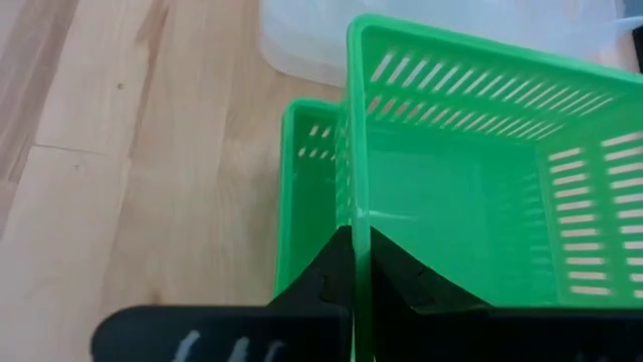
**Ranking the spot at pixel (307, 152) and the spot at pixel (145, 18) by distance from the camera, which comes out farther?**
the spot at pixel (145, 18)

**Need depth of the spot at pixel (1, 70) from the camera. Measure in inches.**
6.6 in

**Say the depth of the spot at pixel (558, 234). Measure in inches.**
7.2 in

**Roughly how far is the spot at pixel (430, 157) from the spot at pixel (145, 18) in the actual scene in inches?**
7.5 in

